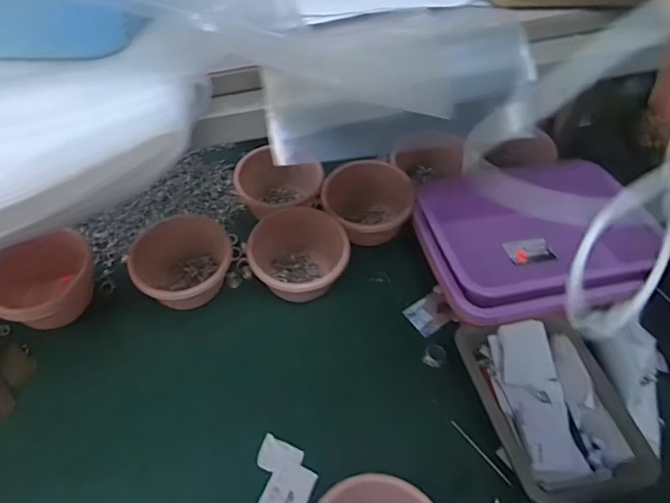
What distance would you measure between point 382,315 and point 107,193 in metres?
0.537

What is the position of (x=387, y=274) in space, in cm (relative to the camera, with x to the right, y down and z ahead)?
(8.0, 3.3, 81.7)

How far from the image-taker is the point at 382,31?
0.389 m

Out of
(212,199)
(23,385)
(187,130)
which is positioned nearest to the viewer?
(187,130)

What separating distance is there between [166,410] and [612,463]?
23.19 inches

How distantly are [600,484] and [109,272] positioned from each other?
71.1 centimetres

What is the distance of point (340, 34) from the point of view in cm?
37.0

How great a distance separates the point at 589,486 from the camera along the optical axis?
1.971ft

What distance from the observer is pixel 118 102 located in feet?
1.076

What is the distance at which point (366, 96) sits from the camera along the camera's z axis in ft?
1.178

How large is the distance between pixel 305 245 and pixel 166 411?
1.070ft

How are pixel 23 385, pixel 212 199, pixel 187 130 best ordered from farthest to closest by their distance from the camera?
pixel 212 199
pixel 23 385
pixel 187 130

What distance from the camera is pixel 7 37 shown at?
13.03 inches

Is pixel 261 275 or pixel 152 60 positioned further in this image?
pixel 261 275

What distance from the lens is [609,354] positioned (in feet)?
2.297

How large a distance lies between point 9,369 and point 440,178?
0.732m

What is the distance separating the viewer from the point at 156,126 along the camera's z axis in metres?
0.316

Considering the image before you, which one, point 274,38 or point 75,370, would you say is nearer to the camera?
point 274,38

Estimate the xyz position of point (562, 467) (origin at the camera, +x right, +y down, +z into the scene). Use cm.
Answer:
(26.1, 24.6, 64.0)

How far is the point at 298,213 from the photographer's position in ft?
2.553

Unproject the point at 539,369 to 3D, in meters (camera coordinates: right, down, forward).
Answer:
(0.262, 0.150, 0.703)

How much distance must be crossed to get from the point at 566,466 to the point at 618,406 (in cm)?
9.5

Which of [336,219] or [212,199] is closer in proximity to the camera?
[336,219]
